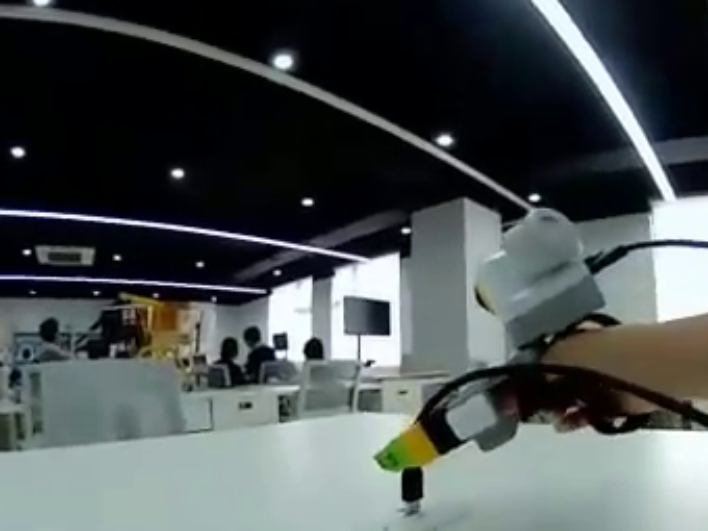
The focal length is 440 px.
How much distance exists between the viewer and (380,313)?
4471mm

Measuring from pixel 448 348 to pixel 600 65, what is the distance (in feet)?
9.93

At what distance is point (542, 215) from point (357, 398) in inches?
104.26

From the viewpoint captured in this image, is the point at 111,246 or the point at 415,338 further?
the point at 111,246

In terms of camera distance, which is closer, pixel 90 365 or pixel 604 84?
pixel 90 365

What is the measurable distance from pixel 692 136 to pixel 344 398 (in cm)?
356.8

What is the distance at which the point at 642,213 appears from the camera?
4.41 metres

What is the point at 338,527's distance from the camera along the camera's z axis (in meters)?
0.28

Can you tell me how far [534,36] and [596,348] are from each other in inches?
111.77

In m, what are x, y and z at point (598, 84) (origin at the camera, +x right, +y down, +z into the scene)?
(1.397, -1.227, 2.297)

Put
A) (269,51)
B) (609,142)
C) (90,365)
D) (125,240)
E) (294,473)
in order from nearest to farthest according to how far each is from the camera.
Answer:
(294,473) → (90,365) → (269,51) → (609,142) → (125,240)

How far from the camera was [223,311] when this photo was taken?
22.588 feet

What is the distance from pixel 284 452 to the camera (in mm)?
578

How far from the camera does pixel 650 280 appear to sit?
407.7 centimetres

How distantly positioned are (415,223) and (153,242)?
3.58 metres

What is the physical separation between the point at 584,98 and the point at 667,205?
210.4 cm

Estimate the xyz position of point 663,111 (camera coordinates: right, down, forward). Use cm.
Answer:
(228.2, -139.9, 274.1)

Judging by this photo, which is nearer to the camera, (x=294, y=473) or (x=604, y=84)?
(x=294, y=473)

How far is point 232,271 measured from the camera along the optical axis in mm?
6597

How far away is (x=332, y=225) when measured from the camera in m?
5.79

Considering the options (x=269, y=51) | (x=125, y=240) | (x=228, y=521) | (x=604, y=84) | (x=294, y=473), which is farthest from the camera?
(x=125, y=240)

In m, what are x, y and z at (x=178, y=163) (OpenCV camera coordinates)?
(-1.754, -1.062, 4.035)

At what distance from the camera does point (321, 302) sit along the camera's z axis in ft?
20.23
